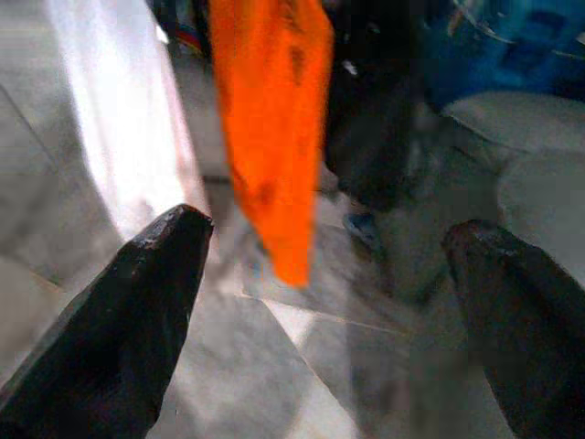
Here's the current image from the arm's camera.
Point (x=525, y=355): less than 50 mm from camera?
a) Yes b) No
b) No

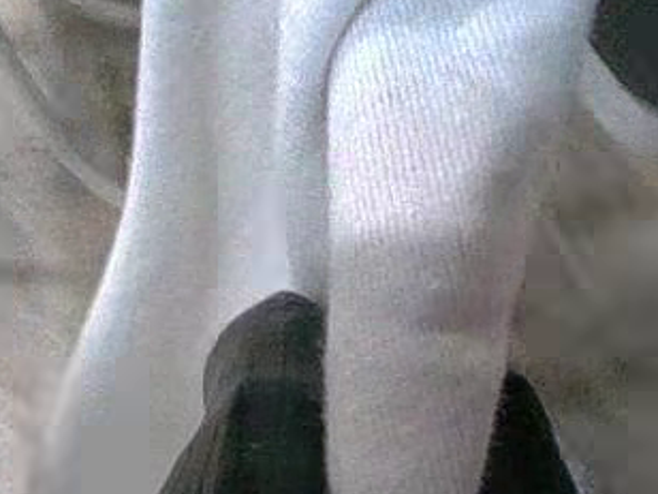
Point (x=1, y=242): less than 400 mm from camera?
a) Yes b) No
b) No

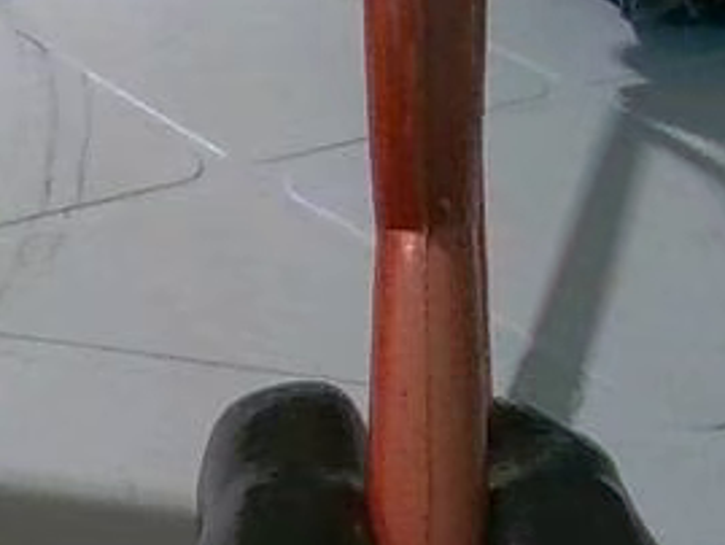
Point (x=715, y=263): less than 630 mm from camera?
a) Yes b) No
a) Yes

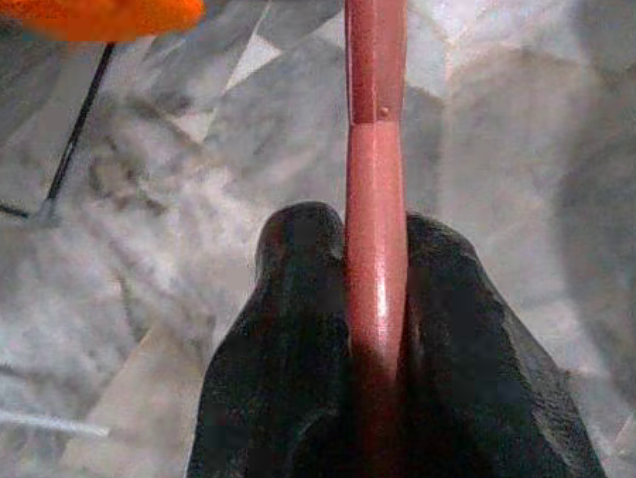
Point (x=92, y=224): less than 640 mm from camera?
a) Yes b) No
b) No

